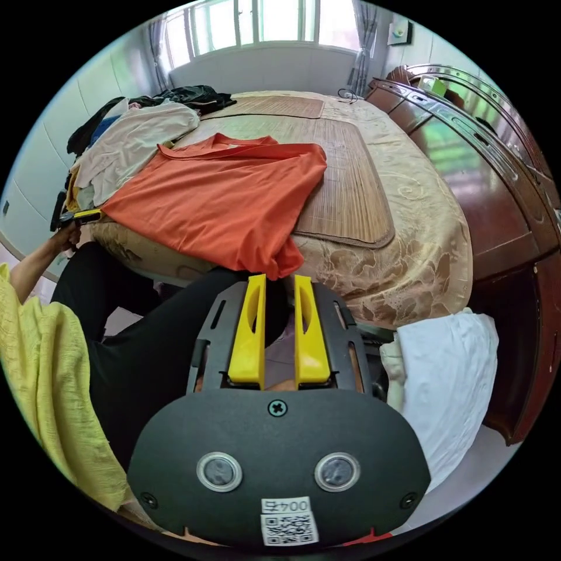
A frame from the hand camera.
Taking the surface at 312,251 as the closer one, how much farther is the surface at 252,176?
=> 5.4 centimetres
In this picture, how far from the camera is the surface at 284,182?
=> 31.8 centimetres
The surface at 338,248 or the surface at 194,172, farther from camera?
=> the surface at 194,172
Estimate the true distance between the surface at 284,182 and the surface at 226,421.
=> 38.7 centimetres
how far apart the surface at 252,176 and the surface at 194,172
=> 18.2 centimetres
